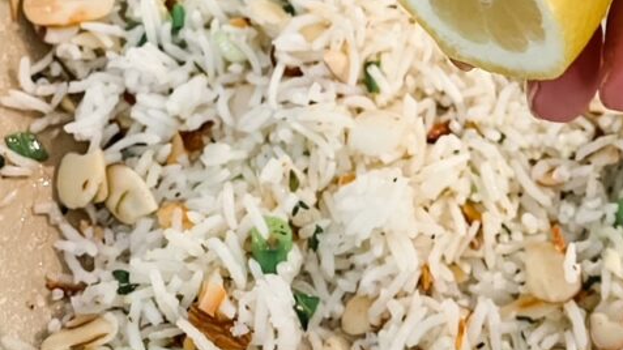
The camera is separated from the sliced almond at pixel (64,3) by 326mm.
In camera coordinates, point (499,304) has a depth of 318mm.
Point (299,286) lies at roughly 317mm from the camera.
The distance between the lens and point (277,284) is 308mm.
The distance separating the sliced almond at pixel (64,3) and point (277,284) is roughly 66mm.
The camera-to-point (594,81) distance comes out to 319mm.
